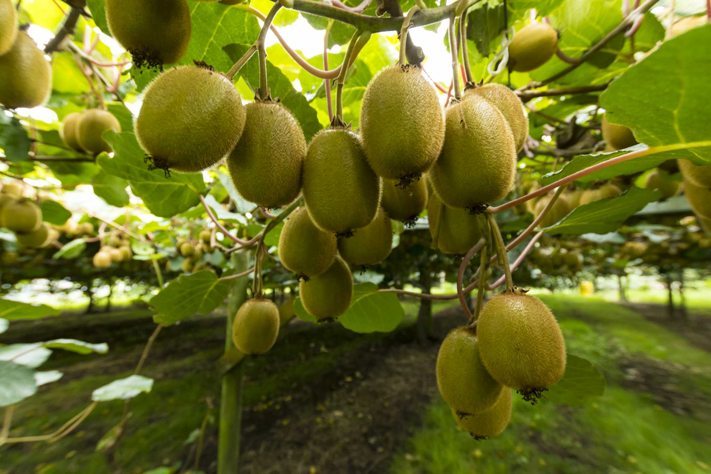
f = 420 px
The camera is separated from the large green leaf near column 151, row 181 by 38 centimetres.
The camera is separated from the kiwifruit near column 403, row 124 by 21 centimetres.
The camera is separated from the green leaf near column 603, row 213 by 34 centimetres.
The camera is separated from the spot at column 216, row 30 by 28 centimetres.
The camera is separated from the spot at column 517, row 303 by 24 centimetres.
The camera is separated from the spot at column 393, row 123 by 22 centimetres.
